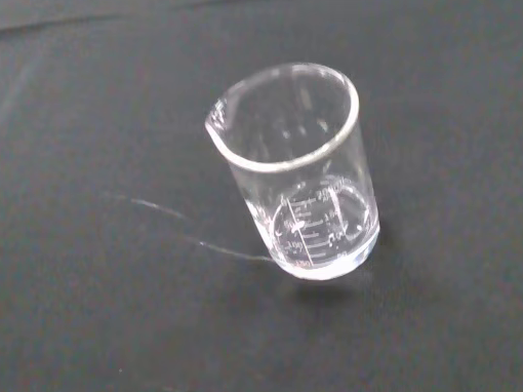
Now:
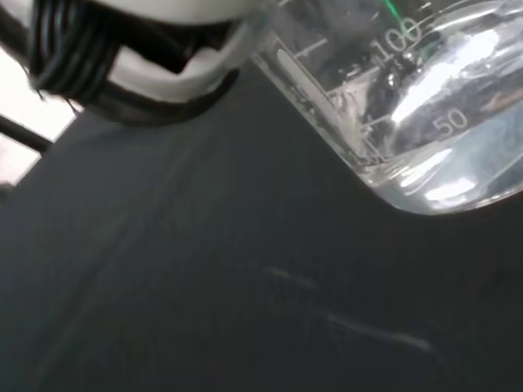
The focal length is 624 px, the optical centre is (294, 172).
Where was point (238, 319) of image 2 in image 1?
[112, 244]
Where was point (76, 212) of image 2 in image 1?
out of view
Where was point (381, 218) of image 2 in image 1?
hidden
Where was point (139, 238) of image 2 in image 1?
out of view
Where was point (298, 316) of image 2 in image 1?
[170, 241]
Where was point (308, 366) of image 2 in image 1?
[184, 281]
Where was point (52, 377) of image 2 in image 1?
out of view
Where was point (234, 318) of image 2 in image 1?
[108, 243]
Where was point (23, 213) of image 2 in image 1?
out of view
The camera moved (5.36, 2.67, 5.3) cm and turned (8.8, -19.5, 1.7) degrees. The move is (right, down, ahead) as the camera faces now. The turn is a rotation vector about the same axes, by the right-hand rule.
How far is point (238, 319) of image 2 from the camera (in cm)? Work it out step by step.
Match in image 1: (112, 244)
Lens distortion: small
Corrected for the turn = (112, 244) rotated by (-8.8, 19.5, -1.7) degrees = (331, 342)
Parallax in x = 331 - 238 = 93 px
Pixels from centre = 331 - 294 = 37 px
Depth = (focal length * move right - pixels from centre * move ahead) / parallax = (624 * 5.36 - 37 * 5.3) / 93 = (3344.64 - 196.1) / 93 = 3148.54 / 93 = 33.9 cm
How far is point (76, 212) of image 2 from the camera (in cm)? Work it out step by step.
Match in image 1: out of view, so can't triangulate
Depth by eye: about 52.8 cm
